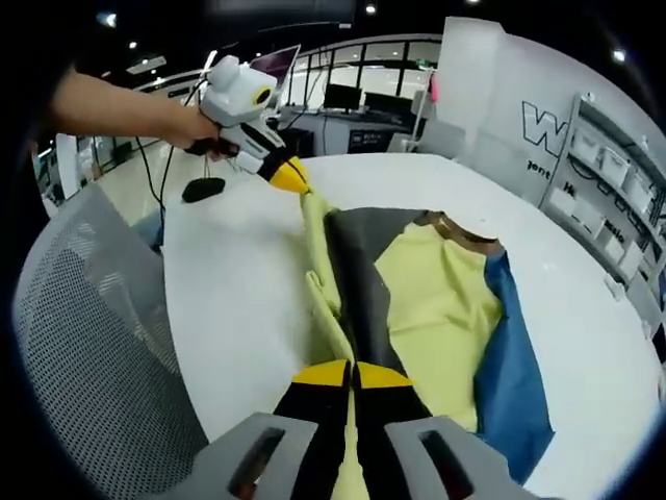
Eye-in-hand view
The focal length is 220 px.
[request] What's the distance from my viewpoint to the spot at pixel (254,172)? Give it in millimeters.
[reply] ~226 mm
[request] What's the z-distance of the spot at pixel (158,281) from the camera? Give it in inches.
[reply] ~8.2 in
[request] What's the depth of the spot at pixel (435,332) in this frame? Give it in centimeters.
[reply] ~20.3 cm
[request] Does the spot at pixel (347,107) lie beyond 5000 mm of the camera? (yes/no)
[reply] no
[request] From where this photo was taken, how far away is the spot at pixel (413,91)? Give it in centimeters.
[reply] ~266.3 cm
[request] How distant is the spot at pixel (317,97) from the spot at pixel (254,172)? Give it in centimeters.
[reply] ~562.3 cm
